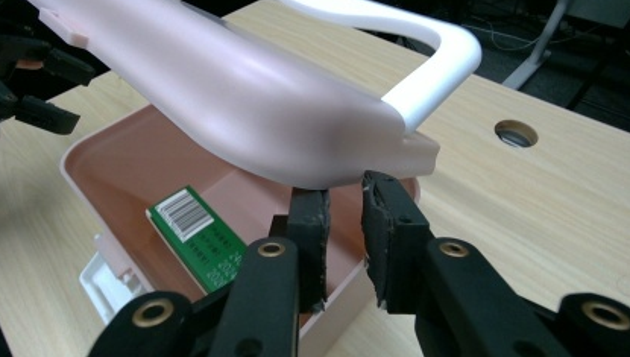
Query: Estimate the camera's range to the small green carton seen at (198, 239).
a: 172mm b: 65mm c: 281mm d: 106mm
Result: a
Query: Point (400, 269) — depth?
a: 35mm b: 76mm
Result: b
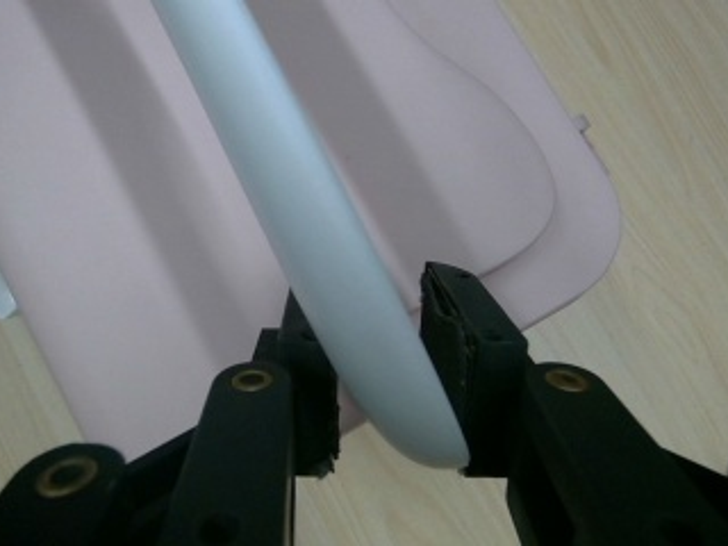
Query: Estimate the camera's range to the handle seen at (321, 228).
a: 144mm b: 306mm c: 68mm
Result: c
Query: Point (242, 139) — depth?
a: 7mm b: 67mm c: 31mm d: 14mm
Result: b
